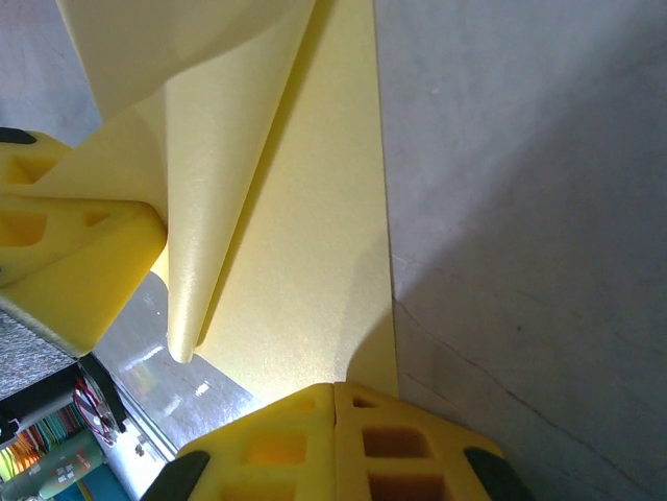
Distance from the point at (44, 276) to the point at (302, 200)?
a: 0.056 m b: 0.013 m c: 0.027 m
a
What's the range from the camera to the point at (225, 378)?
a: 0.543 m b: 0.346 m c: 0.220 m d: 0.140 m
d
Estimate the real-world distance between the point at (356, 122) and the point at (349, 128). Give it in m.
0.002 m.
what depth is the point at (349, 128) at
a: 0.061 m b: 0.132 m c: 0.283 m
a
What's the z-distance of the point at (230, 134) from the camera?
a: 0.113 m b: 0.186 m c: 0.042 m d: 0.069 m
d
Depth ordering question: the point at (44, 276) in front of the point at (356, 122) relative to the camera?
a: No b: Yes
a
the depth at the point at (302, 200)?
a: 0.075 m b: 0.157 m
a
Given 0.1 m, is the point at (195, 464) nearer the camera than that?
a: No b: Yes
b
